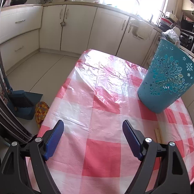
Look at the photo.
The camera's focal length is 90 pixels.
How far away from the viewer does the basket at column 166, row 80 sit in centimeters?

14.4 cm

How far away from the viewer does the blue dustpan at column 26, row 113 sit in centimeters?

43.9 cm

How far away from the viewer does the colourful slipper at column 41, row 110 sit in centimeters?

46.4 cm

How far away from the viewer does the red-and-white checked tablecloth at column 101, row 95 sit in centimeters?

18.9 cm

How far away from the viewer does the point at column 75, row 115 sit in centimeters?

14.2 cm

